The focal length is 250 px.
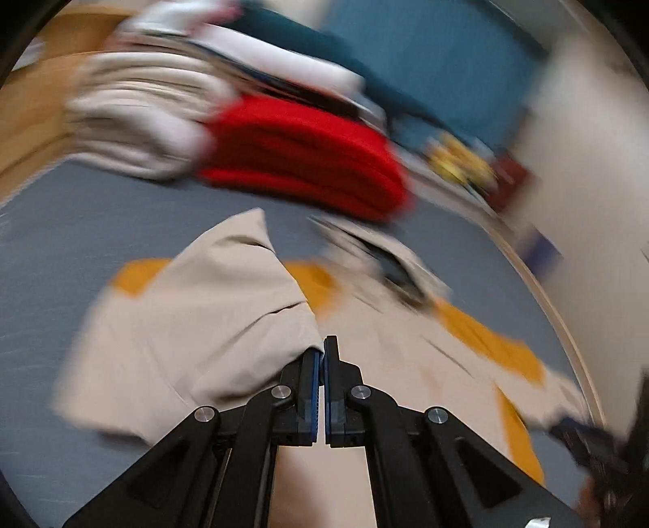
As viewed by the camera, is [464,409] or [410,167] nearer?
[464,409]

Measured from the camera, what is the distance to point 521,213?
1.085m

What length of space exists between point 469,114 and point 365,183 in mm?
1575

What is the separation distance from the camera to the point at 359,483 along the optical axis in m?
0.192

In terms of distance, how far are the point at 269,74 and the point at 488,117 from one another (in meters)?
1.790

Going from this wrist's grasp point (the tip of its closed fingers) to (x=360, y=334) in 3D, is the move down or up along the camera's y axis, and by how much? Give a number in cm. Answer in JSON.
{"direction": "down", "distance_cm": 5.4}

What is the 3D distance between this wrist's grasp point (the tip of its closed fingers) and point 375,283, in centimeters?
32.2

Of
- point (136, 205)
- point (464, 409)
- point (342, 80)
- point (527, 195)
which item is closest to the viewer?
point (464, 409)

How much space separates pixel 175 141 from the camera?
43.8 cm

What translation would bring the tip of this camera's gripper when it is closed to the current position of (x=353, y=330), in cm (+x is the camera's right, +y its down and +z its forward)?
(4.4, 4.7, 21.8)

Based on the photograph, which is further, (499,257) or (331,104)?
(499,257)

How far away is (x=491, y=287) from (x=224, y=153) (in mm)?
870

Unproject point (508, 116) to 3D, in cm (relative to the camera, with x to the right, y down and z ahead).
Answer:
(145.6, -123.2, 124.6)

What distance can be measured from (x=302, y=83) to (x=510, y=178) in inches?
48.22

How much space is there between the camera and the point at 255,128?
46.2cm

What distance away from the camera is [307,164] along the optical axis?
543 mm

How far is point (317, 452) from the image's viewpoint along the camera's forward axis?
21.0cm

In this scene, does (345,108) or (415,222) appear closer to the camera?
(345,108)

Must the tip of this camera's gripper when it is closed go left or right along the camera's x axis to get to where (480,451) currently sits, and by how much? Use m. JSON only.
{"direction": "right", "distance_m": 0.043}

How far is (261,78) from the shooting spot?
1.561ft

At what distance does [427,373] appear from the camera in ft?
1.124

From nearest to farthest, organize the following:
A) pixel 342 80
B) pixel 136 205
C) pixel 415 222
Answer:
pixel 136 205 → pixel 342 80 → pixel 415 222

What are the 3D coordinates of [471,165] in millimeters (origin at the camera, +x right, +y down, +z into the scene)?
(805, -579, 1078)

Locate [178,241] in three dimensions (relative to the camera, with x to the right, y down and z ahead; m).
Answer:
(-0.259, -0.057, 0.392)

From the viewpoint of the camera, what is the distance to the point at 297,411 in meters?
0.071

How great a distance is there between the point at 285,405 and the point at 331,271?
316 millimetres

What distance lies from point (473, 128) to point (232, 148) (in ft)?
6.029
